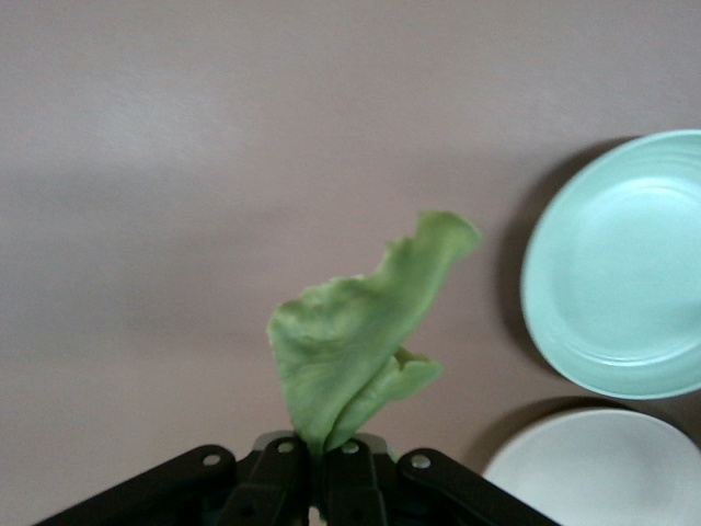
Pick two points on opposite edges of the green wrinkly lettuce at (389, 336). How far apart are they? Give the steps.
True span ~ 4.0 cm
Edge pixels: (352, 278), (422, 386)
Span in pixels = sqrt((422 - 352)**2 + (386 - 278)**2) = 129 px
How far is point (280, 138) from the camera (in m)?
0.30
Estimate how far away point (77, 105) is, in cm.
29.5
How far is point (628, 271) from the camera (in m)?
0.31
